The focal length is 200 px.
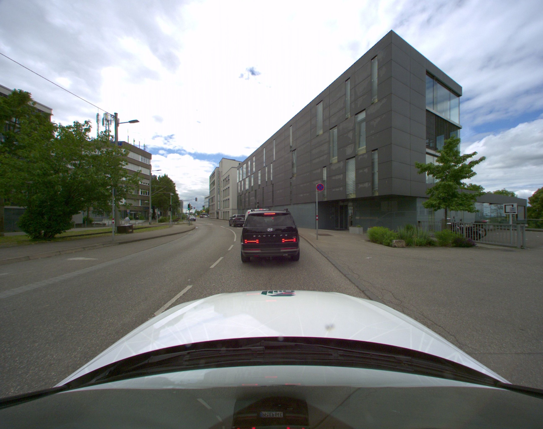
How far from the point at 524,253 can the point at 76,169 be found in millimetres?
20368

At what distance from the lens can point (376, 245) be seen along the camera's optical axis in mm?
9496

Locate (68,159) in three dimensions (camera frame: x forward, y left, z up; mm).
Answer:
(10061, 10243, 2638)

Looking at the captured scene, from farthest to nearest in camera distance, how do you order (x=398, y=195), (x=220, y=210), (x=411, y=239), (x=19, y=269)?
(x=220, y=210), (x=398, y=195), (x=411, y=239), (x=19, y=269)

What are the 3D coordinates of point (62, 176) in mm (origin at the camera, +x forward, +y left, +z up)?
(9820, 10270, 1737)

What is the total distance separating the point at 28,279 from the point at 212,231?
1516cm

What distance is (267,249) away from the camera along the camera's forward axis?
5.96 metres

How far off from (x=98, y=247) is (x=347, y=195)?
16.3m

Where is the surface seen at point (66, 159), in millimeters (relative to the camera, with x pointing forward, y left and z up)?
(10028, 10325, 2598)

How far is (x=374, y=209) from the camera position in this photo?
58.1 ft

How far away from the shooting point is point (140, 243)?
476 inches

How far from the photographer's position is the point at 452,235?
940 cm

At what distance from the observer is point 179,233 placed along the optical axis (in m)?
18.4

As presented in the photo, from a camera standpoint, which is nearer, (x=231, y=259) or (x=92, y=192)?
(x=231, y=259)

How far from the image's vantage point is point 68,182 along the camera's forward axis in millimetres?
11092

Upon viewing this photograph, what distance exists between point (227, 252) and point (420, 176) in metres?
14.6

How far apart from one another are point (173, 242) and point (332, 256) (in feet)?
33.0

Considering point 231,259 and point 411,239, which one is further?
point 411,239

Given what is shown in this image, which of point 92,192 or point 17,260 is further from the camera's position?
point 92,192

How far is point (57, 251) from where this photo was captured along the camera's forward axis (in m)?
8.18

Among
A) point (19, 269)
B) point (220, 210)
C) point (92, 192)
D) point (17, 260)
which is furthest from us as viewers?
point (220, 210)

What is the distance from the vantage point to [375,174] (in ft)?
46.6

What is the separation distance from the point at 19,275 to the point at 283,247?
7186mm
